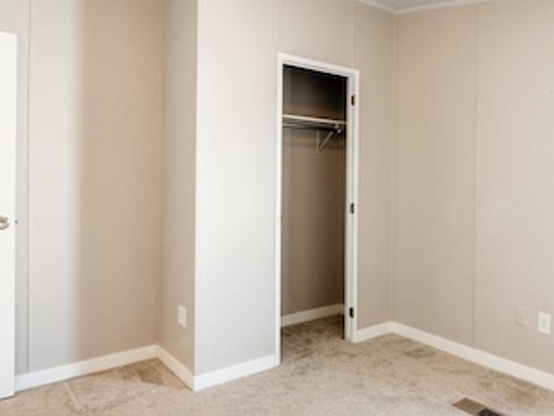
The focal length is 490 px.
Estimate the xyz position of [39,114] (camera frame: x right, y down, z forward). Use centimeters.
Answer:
(-136, -57, 329)

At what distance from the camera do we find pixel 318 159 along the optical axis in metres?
4.61

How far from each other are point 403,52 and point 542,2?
1.22 meters

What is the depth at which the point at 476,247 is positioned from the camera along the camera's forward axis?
344cm

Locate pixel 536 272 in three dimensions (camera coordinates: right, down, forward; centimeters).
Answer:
(175, 44, 305)

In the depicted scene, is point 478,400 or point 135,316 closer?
point 478,400

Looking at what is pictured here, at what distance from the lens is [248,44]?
10.8ft

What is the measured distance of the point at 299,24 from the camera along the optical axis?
3.50 meters

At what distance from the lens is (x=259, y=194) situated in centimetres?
342

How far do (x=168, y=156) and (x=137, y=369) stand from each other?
1.42m

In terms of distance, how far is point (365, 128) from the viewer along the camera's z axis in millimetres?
3901

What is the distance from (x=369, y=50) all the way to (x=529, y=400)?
9.20 ft

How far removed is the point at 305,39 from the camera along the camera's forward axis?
3536 millimetres

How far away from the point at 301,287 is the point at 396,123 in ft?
5.63

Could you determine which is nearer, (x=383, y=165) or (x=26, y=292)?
(x=26, y=292)

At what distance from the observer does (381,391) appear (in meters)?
3.08

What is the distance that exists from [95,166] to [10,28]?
0.91 m

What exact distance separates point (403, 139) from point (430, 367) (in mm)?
1804

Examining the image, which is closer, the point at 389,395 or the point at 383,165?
the point at 389,395

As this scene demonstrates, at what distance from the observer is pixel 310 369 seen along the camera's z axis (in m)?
3.46

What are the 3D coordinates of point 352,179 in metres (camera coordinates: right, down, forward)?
(0.63, -0.23, 3.88)
